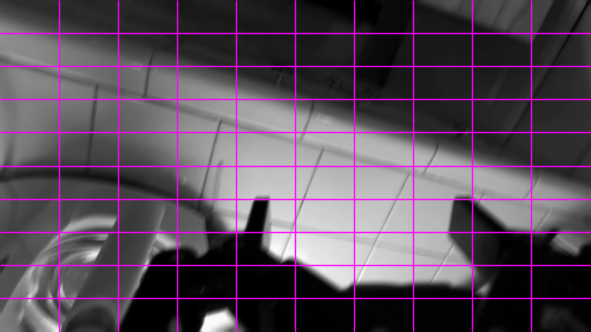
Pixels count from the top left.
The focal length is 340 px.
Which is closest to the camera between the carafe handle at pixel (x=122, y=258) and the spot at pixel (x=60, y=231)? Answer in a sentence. The carafe handle at pixel (x=122, y=258) and the spot at pixel (x=60, y=231) differ in depth, and the closer of them is the carafe handle at pixel (x=122, y=258).
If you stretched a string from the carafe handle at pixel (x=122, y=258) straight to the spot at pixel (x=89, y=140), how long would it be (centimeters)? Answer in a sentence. The spot at pixel (x=89, y=140) lies at a distance from the carafe handle at pixel (x=122, y=258) of about 15.7 cm.
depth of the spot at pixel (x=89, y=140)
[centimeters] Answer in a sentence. The camera is separated from the spot at pixel (x=89, y=140) by 32.6 cm.
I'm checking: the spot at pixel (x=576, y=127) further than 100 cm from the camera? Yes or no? No.
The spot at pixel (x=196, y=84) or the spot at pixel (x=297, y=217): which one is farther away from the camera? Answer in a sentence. Between the spot at pixel (x=196, y=84) and the spot at pixel (x=297, y=217), the greater distance from the camera belongs to the spot at pixel (x=297, y=217).
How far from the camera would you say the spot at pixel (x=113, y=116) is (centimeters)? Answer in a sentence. The image puts the spot at pixel (x=113, y=116) at a depth of 32.0 cm.
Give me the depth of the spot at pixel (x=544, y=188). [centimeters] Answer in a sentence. The distance from the camera to the spot at pixel (x=544, y=188) comes out to 43.4 cm.
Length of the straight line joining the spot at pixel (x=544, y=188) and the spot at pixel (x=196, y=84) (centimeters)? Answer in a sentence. The direct distance between the spot at pixel (x=544, y=188) and the spot at pixel (x=196, y=84) works out to 44.0 cm.
